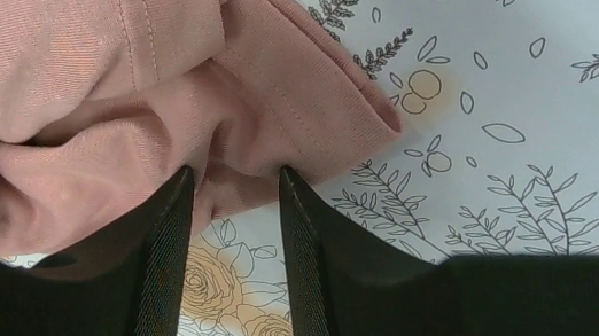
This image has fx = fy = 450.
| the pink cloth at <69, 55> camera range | 0.125 m |
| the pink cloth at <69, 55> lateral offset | 0.046 m left |
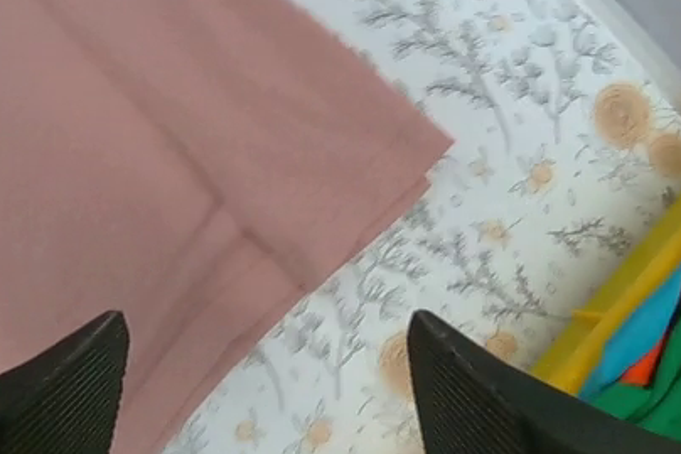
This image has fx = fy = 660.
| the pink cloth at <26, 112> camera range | 0.353 m |
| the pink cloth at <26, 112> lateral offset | 0.131 m left |
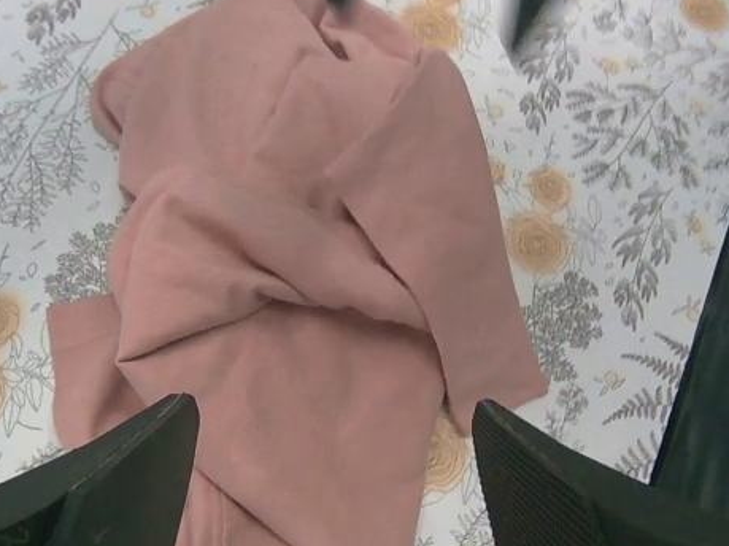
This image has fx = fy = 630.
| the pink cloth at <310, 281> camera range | 0.281 m |
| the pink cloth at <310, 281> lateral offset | 0.011 m left |
